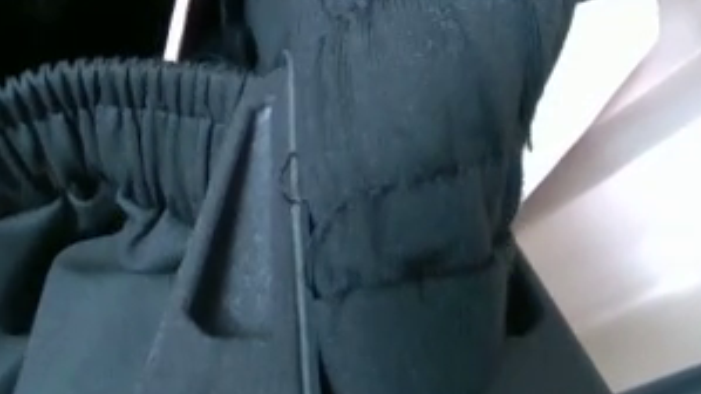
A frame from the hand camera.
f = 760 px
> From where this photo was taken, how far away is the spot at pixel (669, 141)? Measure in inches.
Approximately 27.4 in.
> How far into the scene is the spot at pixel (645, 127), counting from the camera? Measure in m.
I'd say 0.713 m.
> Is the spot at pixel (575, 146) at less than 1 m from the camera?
yes
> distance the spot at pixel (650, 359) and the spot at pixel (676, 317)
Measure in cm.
approx 5.5 cm
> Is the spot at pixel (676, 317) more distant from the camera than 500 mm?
yes
